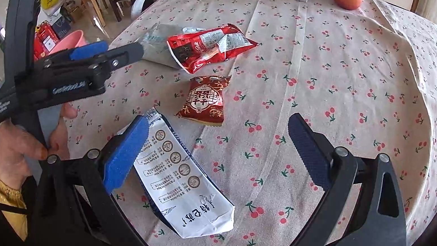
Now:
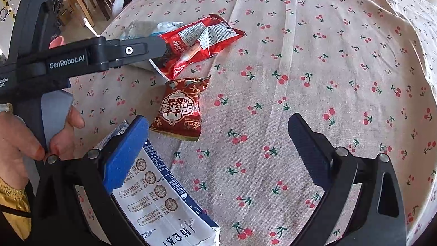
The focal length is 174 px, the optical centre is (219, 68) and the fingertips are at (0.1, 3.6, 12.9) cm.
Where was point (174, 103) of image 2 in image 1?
[201, 95]
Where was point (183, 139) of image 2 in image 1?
[207, 124]
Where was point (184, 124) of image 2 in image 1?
[209, 111]
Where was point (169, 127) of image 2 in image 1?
[196, 114]
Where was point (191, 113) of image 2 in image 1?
[216, 103]
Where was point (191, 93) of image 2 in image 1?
[216, 87]
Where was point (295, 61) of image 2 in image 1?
[303, 68]
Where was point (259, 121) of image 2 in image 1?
[272, 114]
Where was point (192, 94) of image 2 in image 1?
[216, 88]
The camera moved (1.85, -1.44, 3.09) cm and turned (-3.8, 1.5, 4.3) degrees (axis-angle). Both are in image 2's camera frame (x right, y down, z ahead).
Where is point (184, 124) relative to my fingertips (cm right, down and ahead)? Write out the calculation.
Same point in image 1: (209, 111)
Lens distortion: small
Corrected for the turn = (209, 111) rotated by (3.8, -1.5, -4.3) degrees = (207, 100)
Disparity in y = 100 − 124 = -24 px
Pixels from centre = 100 − 68 = 32 px
Depth = (focal length × move down − pixels from centre × move ahead) ÷ disparity = (174 × (-1.44) − 32 × 3.09) ÷ (-24) = (-250.56 − 98.88) ÷ (-24) = -349.44 ÷ (-24) = 14.6 cm
Right of the camera ≈ -3.2 cm
Down from the camera ≈ 5.0 cm
Offset = (right, down, depth) − fingertips = (-3.2, 5.0, 14.6) − (0.1, 3.6, 12.9) = (-3.3, 1.4, 1.7) cm
Between the fingers? maybe
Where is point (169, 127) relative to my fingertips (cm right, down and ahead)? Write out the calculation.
Same point in image 1: (196, 114)
Lens distortion: too large to triangulate
Depth ≈ 14.0 cm
Right of the camera ≈ -4.3 cm
Down from the camera ≈ 5.1 cm
Offset = (right, down, depth) − fingertips = (-4.3, 5.1, 14.0) − (0.1, 3.6, 12.9) = (-4.4, 1.5, 1.1) cm
Between the fingers? maybe
